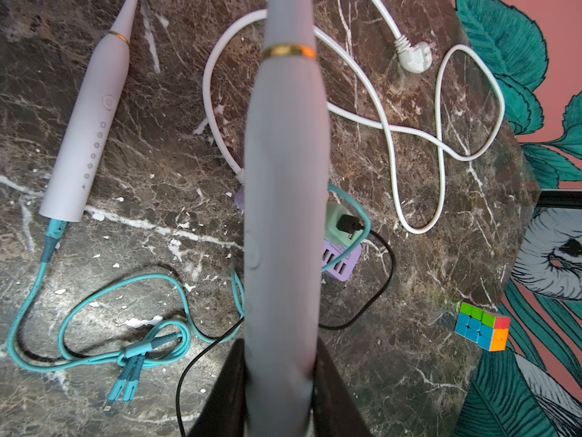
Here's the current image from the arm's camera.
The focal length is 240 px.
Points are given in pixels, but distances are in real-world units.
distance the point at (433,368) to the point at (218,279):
17 inches.
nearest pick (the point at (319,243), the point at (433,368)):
The point at (319,243).
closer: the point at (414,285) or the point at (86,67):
The point at (86,67).
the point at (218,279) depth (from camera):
10 inches.
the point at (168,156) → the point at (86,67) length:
3 inches.
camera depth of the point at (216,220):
9 inches.
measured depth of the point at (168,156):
8 inches.
